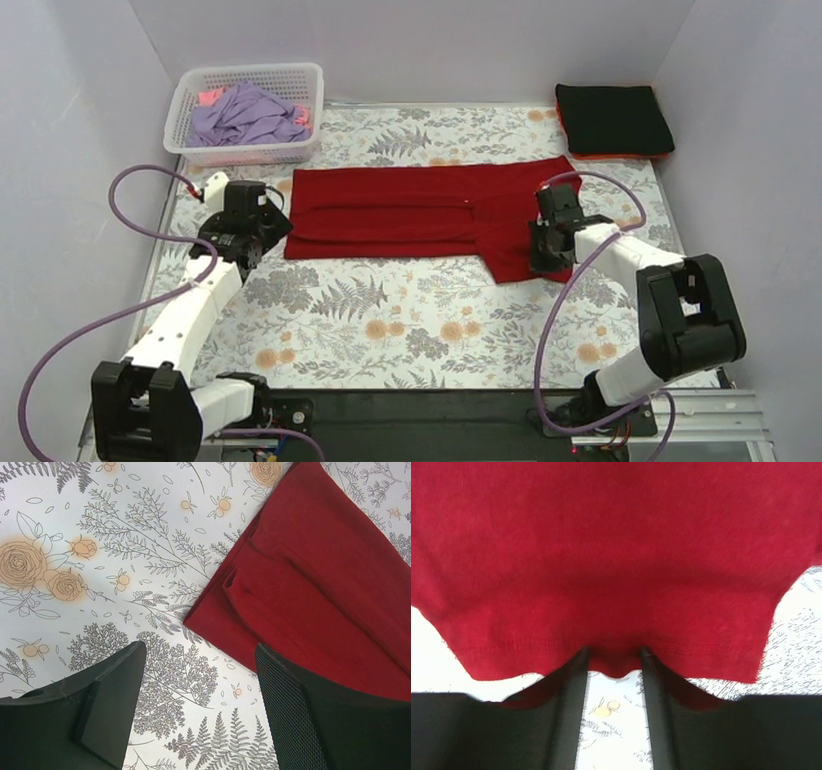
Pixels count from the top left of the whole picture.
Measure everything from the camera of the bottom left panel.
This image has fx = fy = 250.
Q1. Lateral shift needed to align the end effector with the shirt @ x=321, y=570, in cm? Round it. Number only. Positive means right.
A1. 14

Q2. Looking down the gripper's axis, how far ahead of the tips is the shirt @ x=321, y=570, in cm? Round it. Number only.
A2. 15

